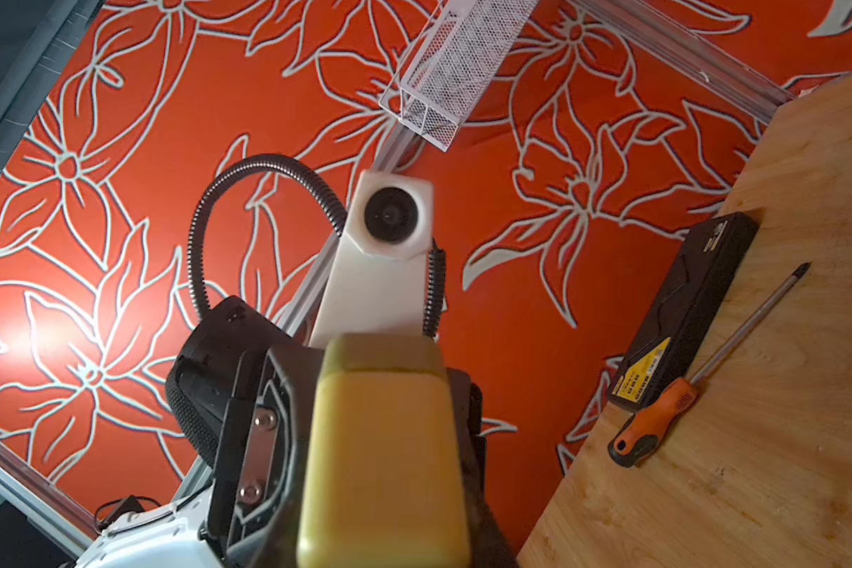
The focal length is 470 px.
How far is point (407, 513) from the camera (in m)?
0.07
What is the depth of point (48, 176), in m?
0.73
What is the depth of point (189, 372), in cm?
27.4
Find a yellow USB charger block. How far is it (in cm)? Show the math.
Position in the image: (382, 548)
Edge pixels: (303, 501), (463, 499)
Size in the image = sqrt((463 - 303)^2 + (501 - 499)^2) = 160 px
Physical size ≈ 2.5 cm
Depth = focal length * physical size / size in the image = 470 * 2.5 / 160 = 7.3 cm
